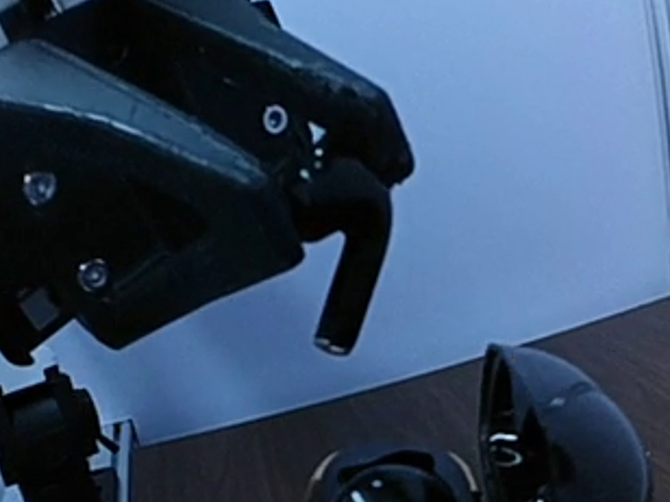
Checking: how far is point column 16, row 151 from my camera right now? Use centimeters. Number only. -> 12.2
Say which is more distant from the camera: point column 444, row 64 or point column 46, row 307. -> point column 444, row 64
Is point column 486, row 124 more distant from the camera than 200 centimeters? Answer yes or no. -> No.
what depth is point column 416, row 127 at
Use centimeters. Number only. -> 79.1
